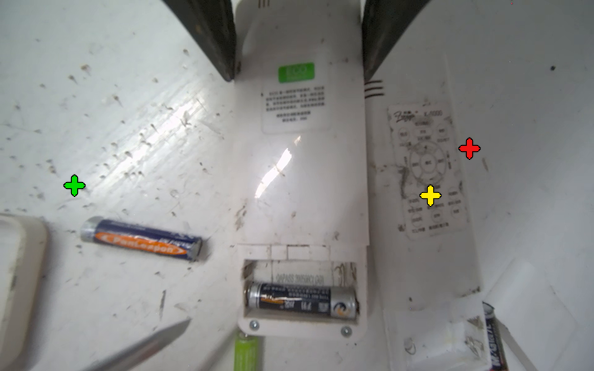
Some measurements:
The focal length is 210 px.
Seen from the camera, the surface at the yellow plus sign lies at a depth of 101 mm.
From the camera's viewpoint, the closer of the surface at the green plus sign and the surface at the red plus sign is the surface at the green plus sign.
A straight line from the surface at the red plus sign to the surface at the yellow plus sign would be 54 mm long.
